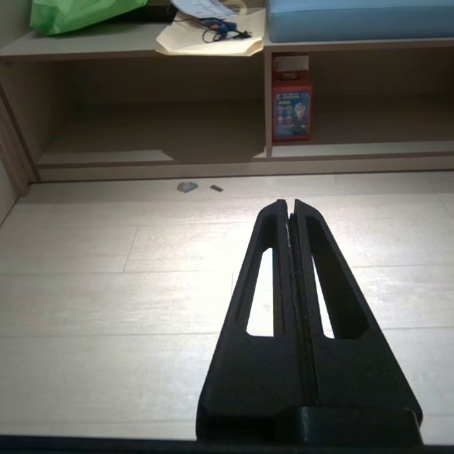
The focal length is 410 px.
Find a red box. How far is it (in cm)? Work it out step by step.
Pixel: (292, 87)
Edges: (292, 72), (292, 140)
Size in the image = 140 - 72 = 68 px
Physical size ~ 22.1 cm
Distance from the camera = focal length * physical size / size in the image = 410 * 22.1 / 68 = 133.2 cm
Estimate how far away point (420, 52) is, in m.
1.57
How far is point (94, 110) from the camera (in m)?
1.65
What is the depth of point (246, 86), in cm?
165.4
